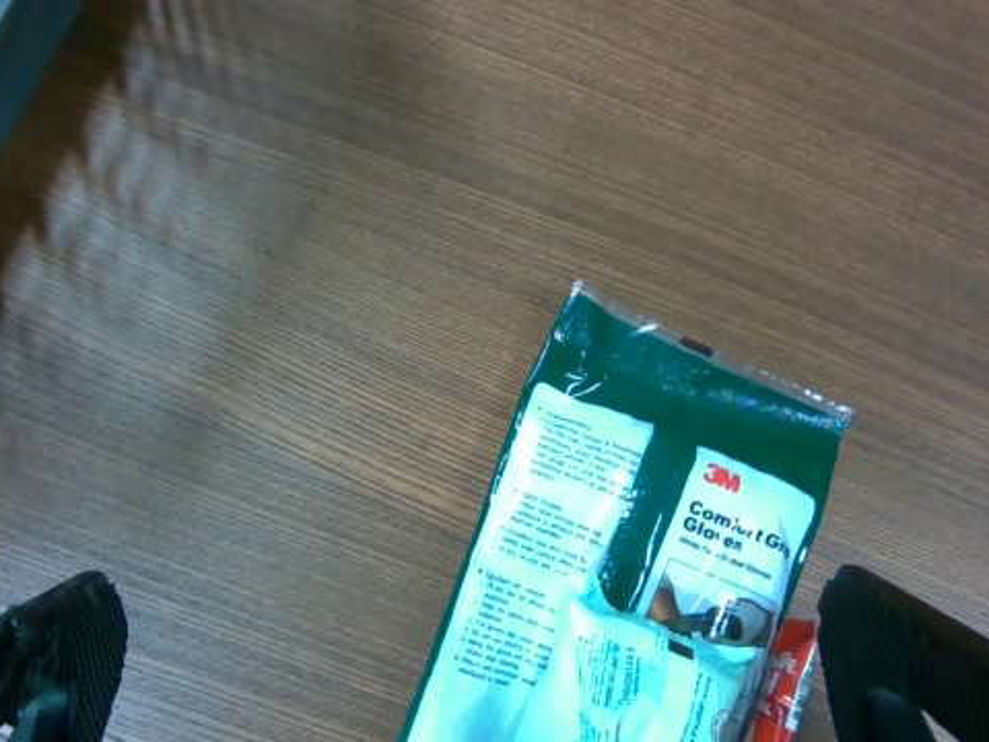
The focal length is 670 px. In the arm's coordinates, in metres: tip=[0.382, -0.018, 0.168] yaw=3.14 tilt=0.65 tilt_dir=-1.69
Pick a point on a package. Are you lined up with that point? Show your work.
Package: pixel (639, 578)
Where the gripper would land, going straight down: (431, 540)
Gap right in the image ≈ 0.083 m
Gap up in the image ≈ -0.014 m
Image right, in the arm's axes = (cos(yaw), sin(yaw)) = (cos(3.14), sin(3.14)) = (-1.000, 0.002)
Image up, in the arm's axes = (-sin(yaw), cos(yaw)) = (-0.002, -1.000)
Move = gap right * image right + gap up * image up = 0.083 * (-1.000, 0.002) + (-0.014) * (-0.002, -1.000) = (-0.083, 0.014) m
New position = tip + move = (0.382, -0.018) + (-0.083, 0.014) = (0.299, -0.004) m
Distance to move = sqrt((-0.083)^2 + 0.014^2) = 0.084 m
Lined up (within 0.02 m)? 0.084 >= 0.02, so no
